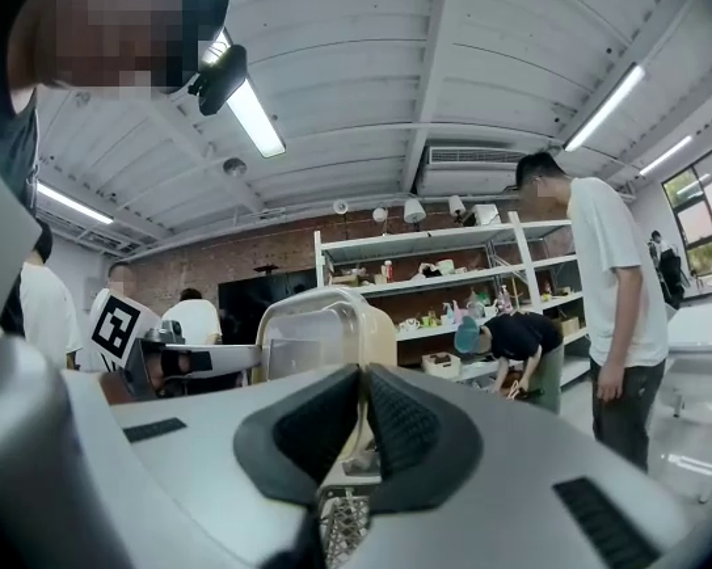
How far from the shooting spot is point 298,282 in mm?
1896

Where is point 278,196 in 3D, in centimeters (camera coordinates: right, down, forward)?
(-107.2, -120.0, 246.5)

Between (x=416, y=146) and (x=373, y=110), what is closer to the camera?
(x=373, y=110)

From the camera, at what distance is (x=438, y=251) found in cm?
225.6

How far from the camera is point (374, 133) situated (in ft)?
5.32

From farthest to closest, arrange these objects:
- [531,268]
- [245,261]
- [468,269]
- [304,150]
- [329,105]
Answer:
[245,261]
[468,269]
[304,150]
[531,268]
[329,105]

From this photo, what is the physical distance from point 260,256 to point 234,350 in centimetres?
260.2

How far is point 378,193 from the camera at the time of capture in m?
2.59

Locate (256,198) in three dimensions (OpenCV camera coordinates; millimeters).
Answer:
(-1339, -1126, 2344)

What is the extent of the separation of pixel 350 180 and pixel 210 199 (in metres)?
1.94

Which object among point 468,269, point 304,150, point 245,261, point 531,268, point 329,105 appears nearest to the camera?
point 329,105

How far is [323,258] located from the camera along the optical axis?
1.73 meters

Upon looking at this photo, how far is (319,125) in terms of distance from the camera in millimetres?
1470

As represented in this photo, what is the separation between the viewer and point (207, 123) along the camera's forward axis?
1.17 m

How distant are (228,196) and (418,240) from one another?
2.46 m

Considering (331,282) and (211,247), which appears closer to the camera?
(331,282)

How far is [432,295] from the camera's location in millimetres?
2181

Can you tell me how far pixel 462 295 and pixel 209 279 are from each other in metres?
3.38

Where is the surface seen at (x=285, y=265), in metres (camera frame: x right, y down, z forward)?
(-0.895, -0.233, 2.420)

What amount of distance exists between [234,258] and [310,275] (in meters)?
1.44

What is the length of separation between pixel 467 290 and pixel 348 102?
7.474 feet

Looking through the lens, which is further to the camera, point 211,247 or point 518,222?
point 211,247

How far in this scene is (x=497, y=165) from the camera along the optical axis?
67.72 inches
